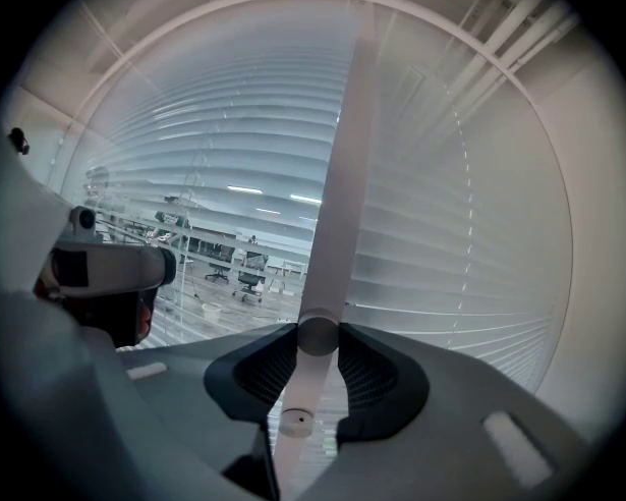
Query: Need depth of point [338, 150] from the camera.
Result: About 11.1 centimetres.
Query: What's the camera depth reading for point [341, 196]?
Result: About 11.1 centimetres.
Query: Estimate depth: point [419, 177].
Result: About 15.1 centimetres.
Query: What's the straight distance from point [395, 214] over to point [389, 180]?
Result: About 3.8 centimetres.
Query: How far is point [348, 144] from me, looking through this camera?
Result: About 11.1 centimetres.
